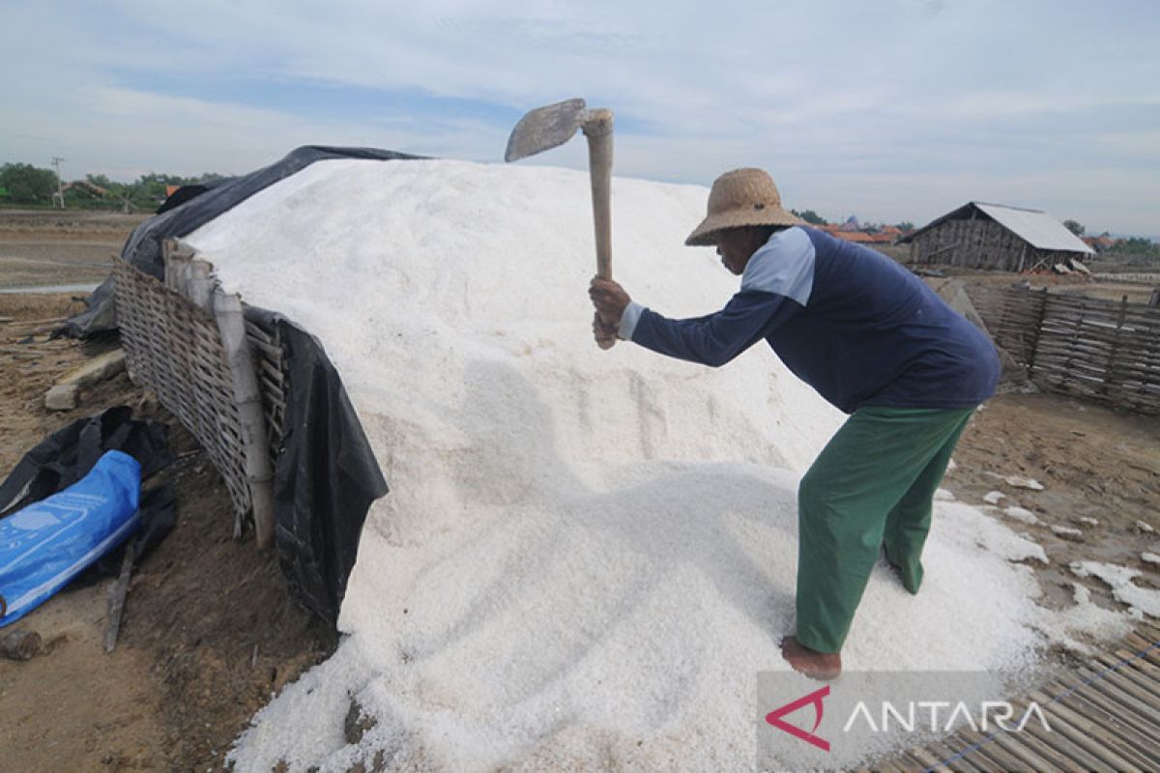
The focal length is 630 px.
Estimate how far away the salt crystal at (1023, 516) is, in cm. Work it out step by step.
Edge pixels: (1004, 508), (1039, 522)
Real size ≈ 18.6 cm
Size in pixels = √((1039 − 1004)² + (522 − 508)²) = 38 px
Distance = focal length × real size ÷ size in pixels = 630 × 18.6 ÷ 38 = 308.4 cm
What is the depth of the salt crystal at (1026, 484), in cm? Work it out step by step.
Edge pixels: (1003, 479), (1044, 486)
Real size ≈ 23.3 cm
Size in pixels = √((1044 − 1003)² + (486 − 479)²) = 42 px
Distance = focal length × real size ÷ size in pixels = 630 × 23.3 ÷ 42 = 349.5 cm
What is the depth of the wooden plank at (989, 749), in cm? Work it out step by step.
Edge pixels: (953, 765), (1018, 765)
Real size ≈ 16.6 cm
Size in pixels = 1018 − 953 = 65 px
Distance = focal length × real size ÷ size in pixels = 630 × 16.6 ÷ 65 = 160.9 cm
